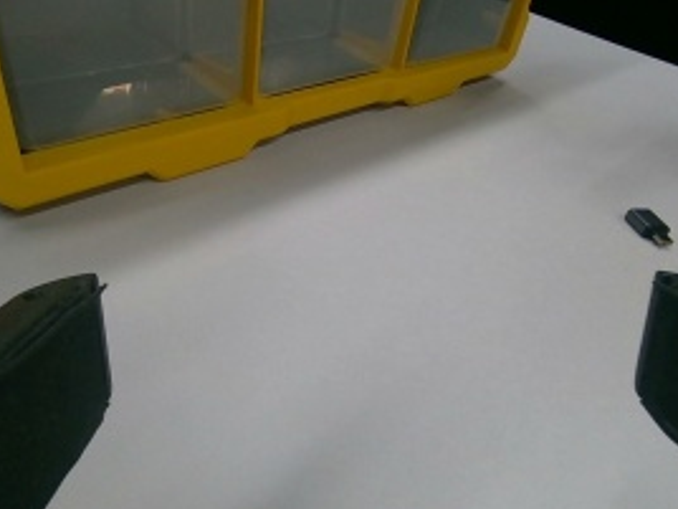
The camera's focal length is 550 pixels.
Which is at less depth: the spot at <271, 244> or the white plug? I can't spot any white plug.
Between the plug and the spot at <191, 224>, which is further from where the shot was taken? The plug
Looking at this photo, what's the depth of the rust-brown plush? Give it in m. I can't answer that: there isn't a rust-brown plush in the photo.
